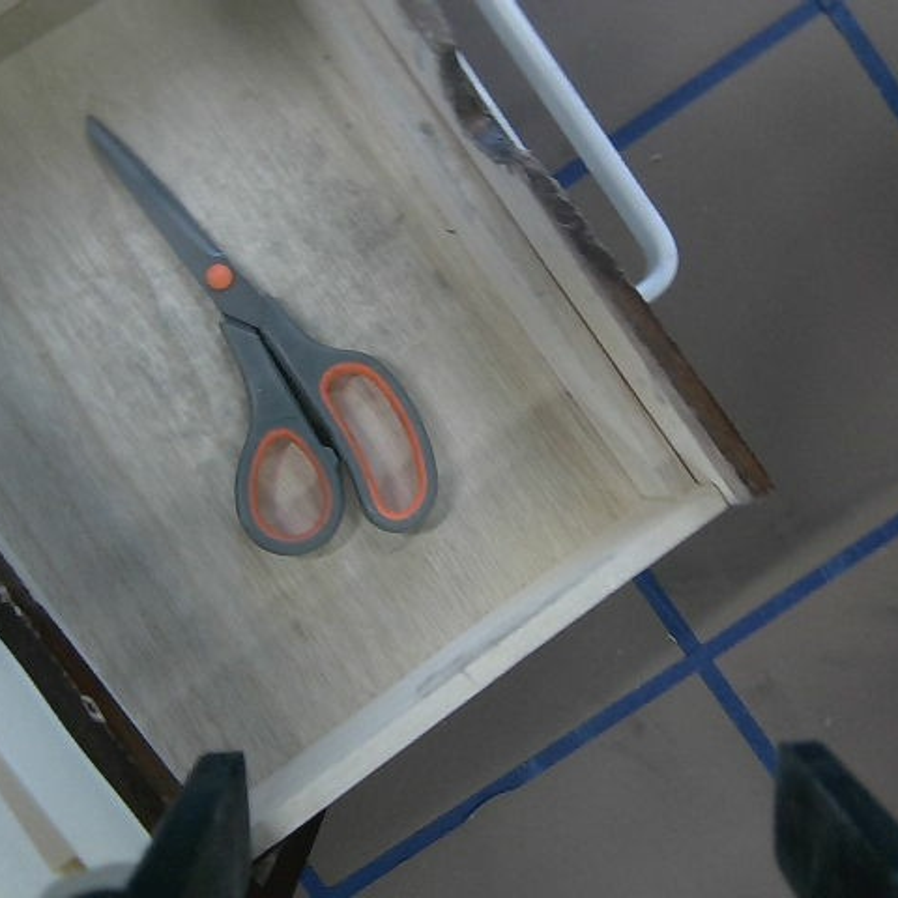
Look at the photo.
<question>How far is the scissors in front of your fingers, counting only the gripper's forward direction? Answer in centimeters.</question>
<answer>17.4 centimeters</answer>
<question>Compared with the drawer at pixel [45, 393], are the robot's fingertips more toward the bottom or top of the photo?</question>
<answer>bottom</answer>
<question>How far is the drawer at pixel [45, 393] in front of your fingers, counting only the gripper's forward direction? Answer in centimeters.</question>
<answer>17.4 centimeters</answer>
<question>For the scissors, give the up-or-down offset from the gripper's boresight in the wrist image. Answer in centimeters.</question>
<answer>6.6 centimeters up</answer>
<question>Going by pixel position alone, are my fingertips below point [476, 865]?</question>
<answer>no</answer>
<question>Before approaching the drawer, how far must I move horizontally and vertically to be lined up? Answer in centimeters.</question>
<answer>16.4 centimeters to the left and 6.2 centimeters up</answer>
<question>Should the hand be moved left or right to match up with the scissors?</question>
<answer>left</answer>
